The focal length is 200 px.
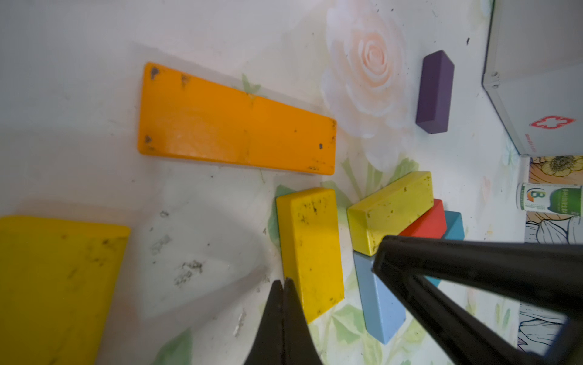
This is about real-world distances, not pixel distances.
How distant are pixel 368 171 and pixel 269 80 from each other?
3.60 inches

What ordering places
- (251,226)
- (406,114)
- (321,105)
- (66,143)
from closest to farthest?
1. (66,143)
2. (251,226)
3. (321,105)
4. (406,114)

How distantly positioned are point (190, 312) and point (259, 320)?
0.114ft

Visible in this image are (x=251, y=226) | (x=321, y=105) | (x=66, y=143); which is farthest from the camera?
(x=321, y=105)

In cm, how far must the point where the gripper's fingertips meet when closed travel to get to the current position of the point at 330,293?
2.8

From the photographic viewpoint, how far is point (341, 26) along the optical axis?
130mm

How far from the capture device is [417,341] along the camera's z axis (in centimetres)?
19.1

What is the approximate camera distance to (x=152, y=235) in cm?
7.7

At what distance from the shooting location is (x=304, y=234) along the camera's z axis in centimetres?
9.9

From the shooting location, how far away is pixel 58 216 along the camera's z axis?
0.212 ft

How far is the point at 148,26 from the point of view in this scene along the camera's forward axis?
0.249 feet

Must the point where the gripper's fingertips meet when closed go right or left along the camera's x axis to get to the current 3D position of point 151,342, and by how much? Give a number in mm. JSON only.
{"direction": "left", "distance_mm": 50}

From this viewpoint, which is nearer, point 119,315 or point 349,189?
point 119,315

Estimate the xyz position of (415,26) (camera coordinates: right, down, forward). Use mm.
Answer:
(115, -123, 180)

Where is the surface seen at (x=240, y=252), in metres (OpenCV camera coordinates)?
(-0.021, 0.033, 0.096)

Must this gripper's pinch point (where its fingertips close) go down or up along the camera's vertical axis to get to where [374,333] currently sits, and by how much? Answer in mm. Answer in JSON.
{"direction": "down", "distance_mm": 51}

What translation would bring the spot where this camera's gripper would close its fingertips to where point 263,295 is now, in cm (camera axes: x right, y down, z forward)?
(-1.1, 0.5, 0.8)

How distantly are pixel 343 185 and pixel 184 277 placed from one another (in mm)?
100

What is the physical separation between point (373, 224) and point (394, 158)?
0.214 ft

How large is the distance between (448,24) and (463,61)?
50 millimetres

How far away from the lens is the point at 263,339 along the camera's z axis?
63 millimetres

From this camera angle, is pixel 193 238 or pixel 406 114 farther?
pixel 406 114

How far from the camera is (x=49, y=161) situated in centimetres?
6.3

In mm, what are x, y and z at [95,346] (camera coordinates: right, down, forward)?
(-57, 48, 61)

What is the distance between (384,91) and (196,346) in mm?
185

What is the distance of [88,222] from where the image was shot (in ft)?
0.22
